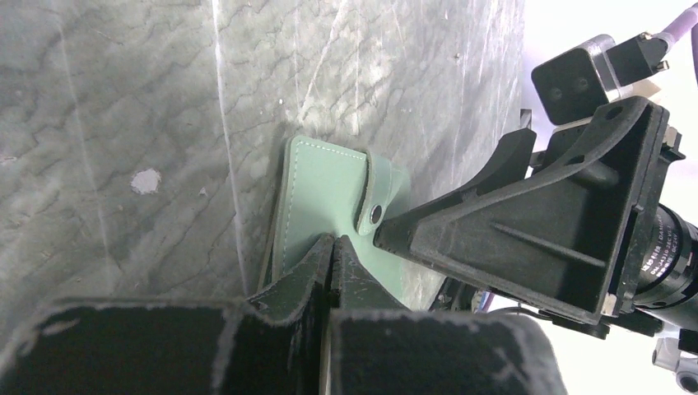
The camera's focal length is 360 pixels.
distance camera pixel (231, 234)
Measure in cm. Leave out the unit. 12.2
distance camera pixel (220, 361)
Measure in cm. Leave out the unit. 3.4
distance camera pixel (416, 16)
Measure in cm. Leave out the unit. 20.5
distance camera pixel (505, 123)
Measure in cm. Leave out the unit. 43.6
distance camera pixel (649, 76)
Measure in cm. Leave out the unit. 19.0
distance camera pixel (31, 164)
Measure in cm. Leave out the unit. 7.5
